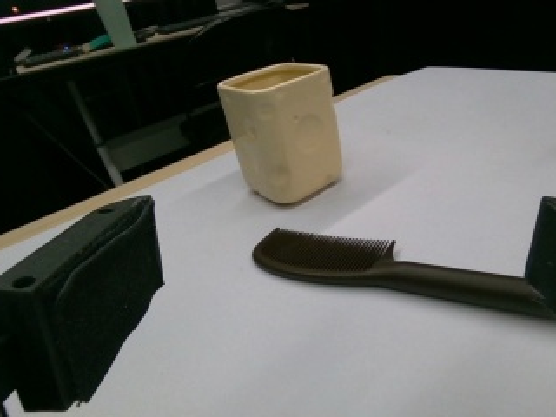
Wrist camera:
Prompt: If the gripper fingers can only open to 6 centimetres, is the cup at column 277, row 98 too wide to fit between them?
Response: yes

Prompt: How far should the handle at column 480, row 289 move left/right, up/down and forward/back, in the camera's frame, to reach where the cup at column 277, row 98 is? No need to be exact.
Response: 12 centimetres left; 13 centimetres up; 9 centimetres forward

